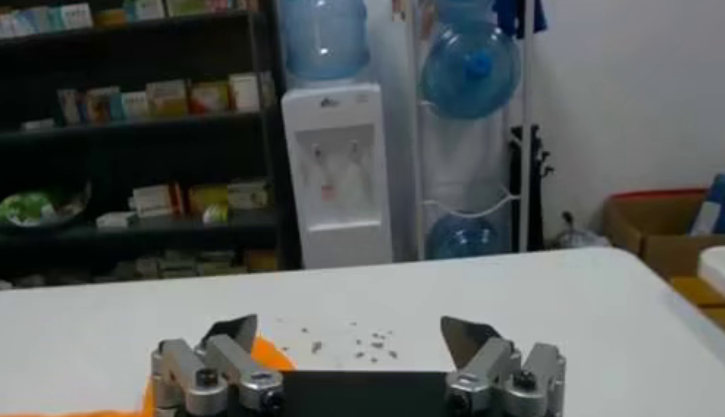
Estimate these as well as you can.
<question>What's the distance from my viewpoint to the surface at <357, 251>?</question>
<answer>159.2 centimeters.</answer>
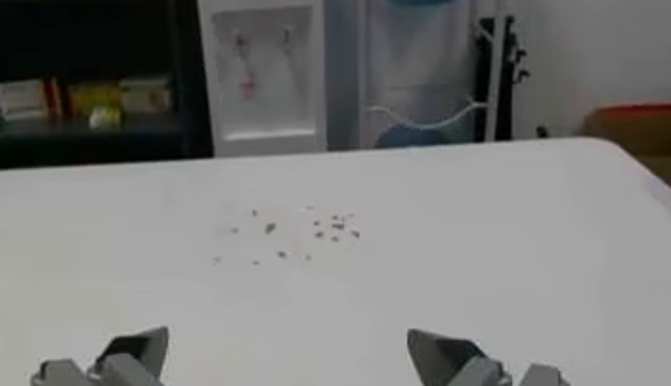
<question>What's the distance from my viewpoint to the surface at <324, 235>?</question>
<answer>49.6 centimeters.</answer>
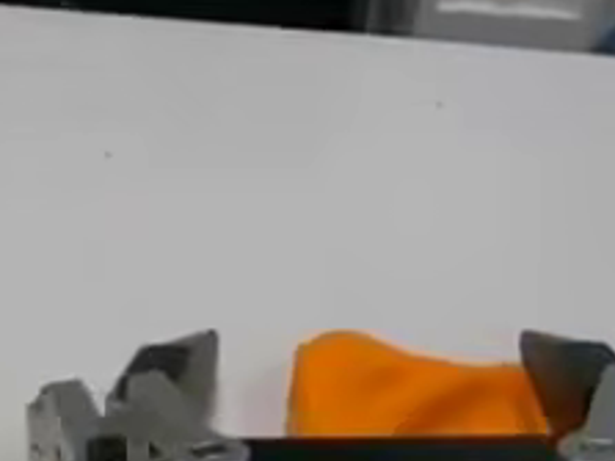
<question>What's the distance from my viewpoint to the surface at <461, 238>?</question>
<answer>29.5 centimeters.</answer>
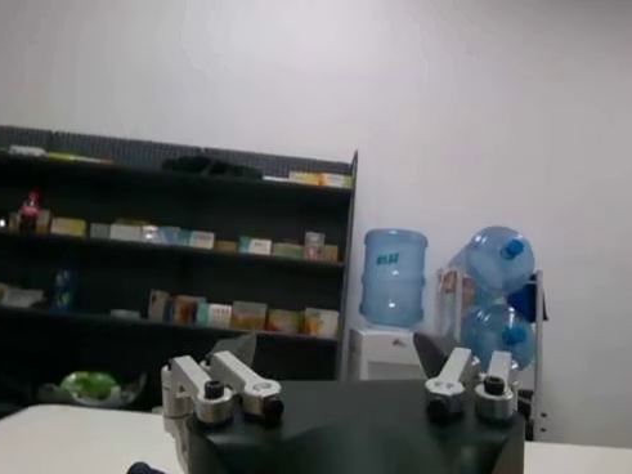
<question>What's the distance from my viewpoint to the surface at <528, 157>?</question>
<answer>212.2 centimeters.</answer>
